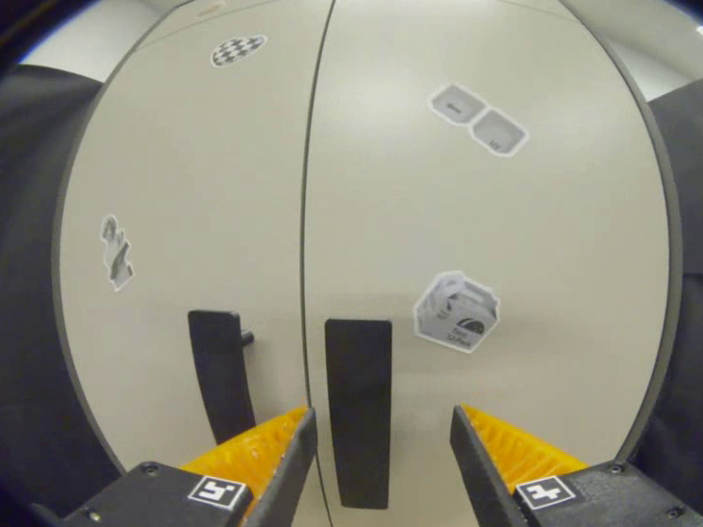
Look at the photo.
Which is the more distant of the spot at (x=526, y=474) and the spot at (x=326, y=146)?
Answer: The spot at (x=326, y=146)
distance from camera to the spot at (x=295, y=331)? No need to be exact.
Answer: 16 cm
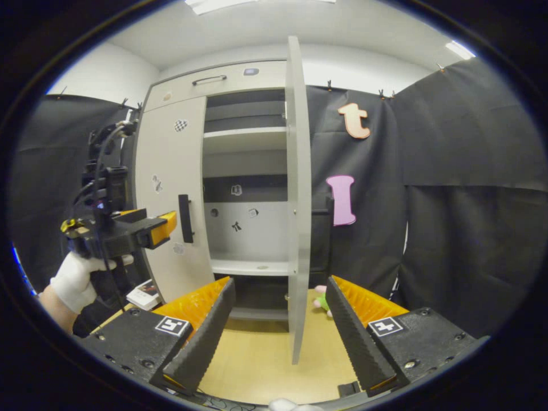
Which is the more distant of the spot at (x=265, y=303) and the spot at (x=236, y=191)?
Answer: The spot at (x=236, y=191)
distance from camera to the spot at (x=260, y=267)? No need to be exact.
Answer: 50 cm
